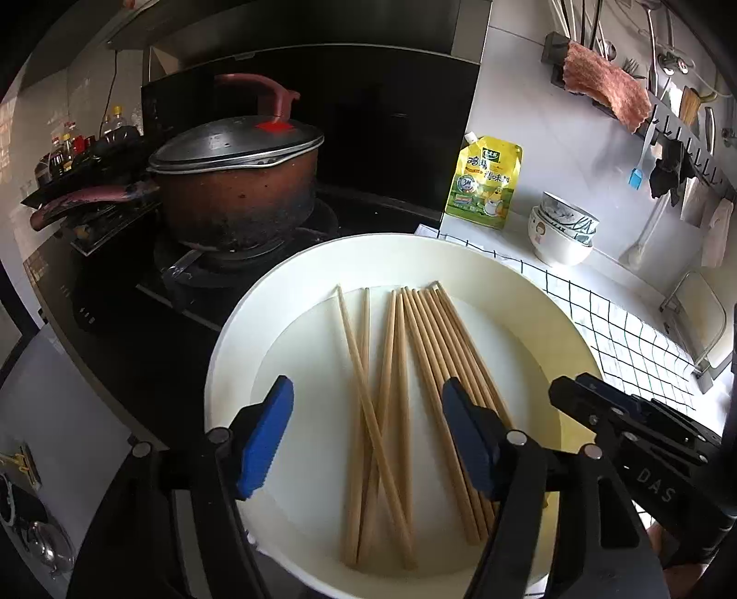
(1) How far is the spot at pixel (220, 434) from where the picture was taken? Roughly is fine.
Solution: 7 cm.
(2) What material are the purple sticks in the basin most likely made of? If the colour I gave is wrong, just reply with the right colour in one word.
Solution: Tan
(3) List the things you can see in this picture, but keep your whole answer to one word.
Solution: Kitchenware
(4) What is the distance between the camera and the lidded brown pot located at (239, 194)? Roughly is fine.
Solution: That's 21 cm.
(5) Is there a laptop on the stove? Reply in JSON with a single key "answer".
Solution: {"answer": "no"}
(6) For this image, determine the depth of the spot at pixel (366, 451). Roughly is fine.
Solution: Estimated at 17 cm.
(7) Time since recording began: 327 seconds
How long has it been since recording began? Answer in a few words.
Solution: 327 seconds
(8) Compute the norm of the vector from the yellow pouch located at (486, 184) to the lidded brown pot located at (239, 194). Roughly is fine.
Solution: Close to 44 cm.
